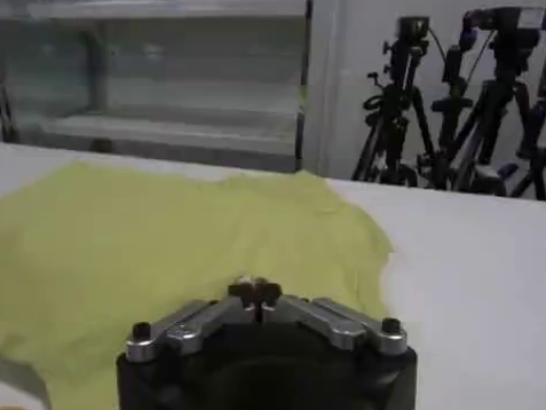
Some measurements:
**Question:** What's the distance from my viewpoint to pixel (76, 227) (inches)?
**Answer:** 17.3 inches

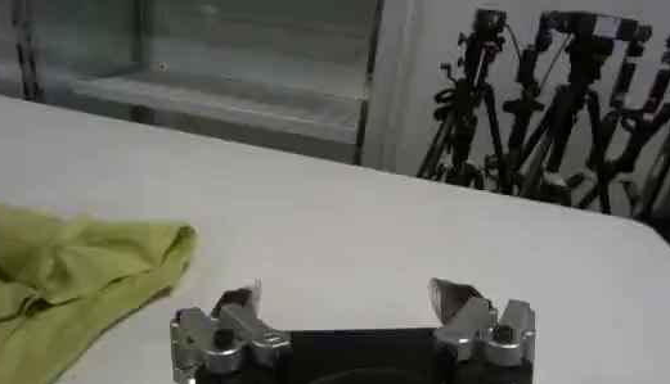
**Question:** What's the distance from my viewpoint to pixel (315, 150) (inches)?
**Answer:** 59.3 inches

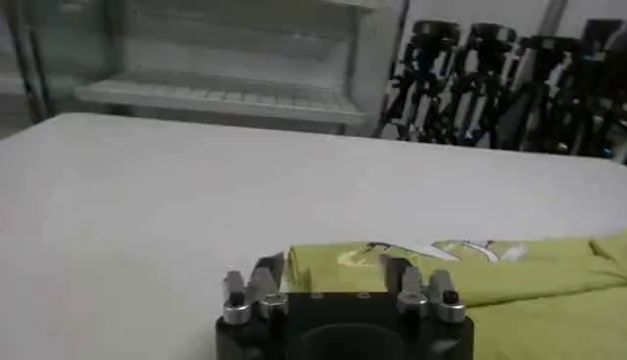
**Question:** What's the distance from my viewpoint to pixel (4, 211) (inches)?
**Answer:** 12.1 inches

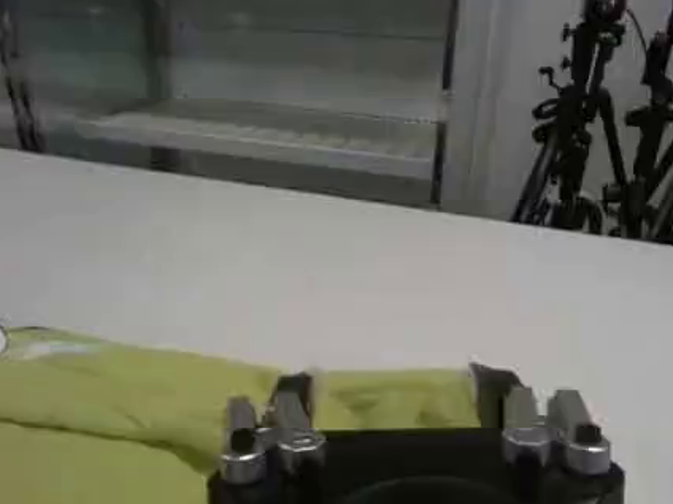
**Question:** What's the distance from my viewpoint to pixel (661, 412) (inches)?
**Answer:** 11.9 inches

